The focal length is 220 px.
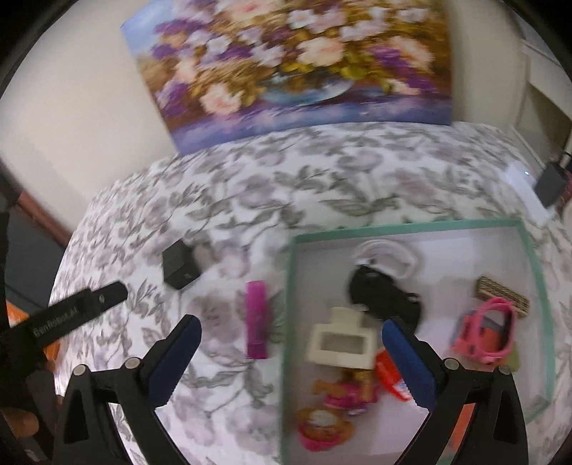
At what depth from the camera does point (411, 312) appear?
155 mm

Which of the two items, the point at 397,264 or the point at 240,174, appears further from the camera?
the point at 240,174

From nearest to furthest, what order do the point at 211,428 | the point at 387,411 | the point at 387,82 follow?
the point at 387,411 < the point at 211,428 < the point at 387,82

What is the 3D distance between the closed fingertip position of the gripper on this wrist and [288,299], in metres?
0.061

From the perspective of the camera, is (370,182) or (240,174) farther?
(240,174)

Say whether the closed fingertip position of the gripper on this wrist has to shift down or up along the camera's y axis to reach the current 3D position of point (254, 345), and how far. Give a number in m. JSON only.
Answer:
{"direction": "down", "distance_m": 0.051}

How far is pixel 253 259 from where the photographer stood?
0.249 metres

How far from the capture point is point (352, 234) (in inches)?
8.24

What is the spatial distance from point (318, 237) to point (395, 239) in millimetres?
81

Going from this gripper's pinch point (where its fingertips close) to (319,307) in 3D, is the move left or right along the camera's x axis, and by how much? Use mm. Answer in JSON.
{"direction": "right", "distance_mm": 27}

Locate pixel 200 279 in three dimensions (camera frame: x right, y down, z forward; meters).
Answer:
(-0.110, 0.034, 0.254)

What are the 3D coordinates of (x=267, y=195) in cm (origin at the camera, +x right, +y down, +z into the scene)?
(-3.0, -7.6, 29.1)

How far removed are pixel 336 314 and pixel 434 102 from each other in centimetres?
41.2

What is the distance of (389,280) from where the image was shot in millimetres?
166

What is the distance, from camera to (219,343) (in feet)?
0.687

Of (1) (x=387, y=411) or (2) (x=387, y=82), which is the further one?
(2) (x=387, y=82)

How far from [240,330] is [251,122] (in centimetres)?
36.7

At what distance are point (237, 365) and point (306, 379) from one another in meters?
0.070

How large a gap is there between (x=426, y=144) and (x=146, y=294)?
0.494m

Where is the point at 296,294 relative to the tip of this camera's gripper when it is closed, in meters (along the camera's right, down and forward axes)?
(0.005, 0.004, 0.078)

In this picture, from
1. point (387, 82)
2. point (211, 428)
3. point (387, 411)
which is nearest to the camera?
point (387, 411)

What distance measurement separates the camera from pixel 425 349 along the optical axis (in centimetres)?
7.2

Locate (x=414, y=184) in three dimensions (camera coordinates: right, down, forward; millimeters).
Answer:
(165, -90, 247)

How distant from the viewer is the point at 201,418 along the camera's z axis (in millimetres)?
169

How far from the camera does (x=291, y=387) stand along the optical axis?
0.164 meters

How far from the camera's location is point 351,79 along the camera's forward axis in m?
0.278

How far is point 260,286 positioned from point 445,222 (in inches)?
8.05
